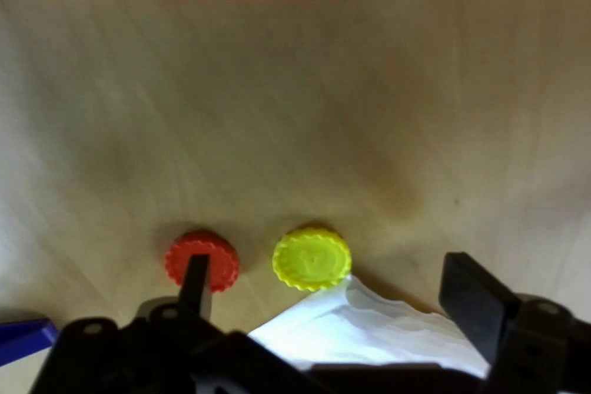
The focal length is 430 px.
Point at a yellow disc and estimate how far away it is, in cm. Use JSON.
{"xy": [311, 260], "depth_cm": 17.9}
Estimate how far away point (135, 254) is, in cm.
19.3
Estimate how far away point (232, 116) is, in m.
0.15
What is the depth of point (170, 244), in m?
0.19
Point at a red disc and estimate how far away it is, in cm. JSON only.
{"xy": [223, 257], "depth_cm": 18.2}
